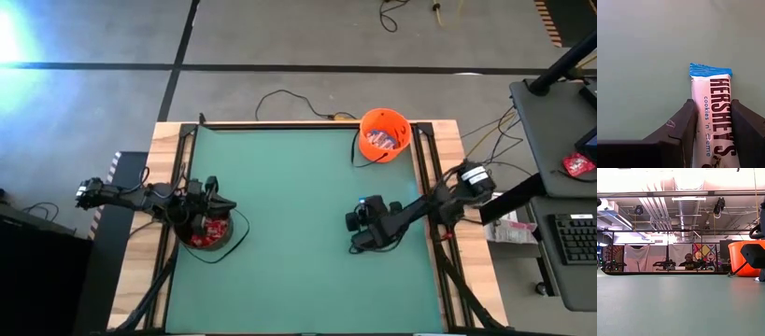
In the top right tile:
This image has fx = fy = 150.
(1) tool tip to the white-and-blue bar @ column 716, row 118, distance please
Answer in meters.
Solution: 0.006 meters
